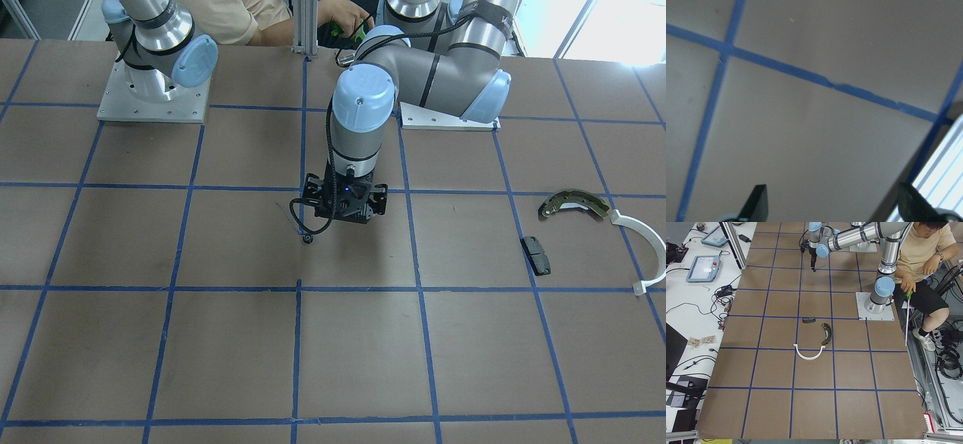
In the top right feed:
The camera is separated from the tray at 943,178 by 25 cm.
The side offset from the fingertips to the tray at 943,178 works out to 14 cm right.
